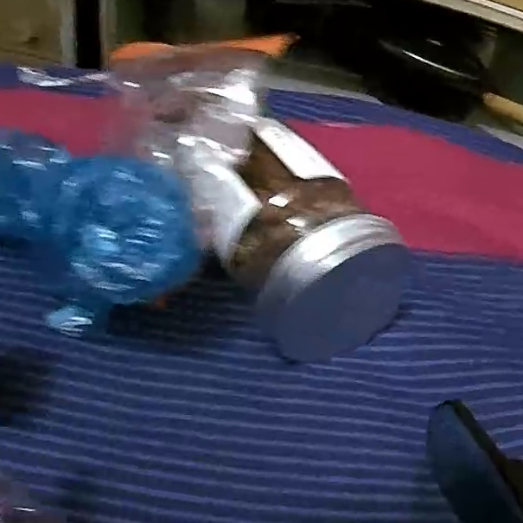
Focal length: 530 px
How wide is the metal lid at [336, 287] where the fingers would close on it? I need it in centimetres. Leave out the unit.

5.2

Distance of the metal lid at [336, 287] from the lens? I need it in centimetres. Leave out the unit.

16.4

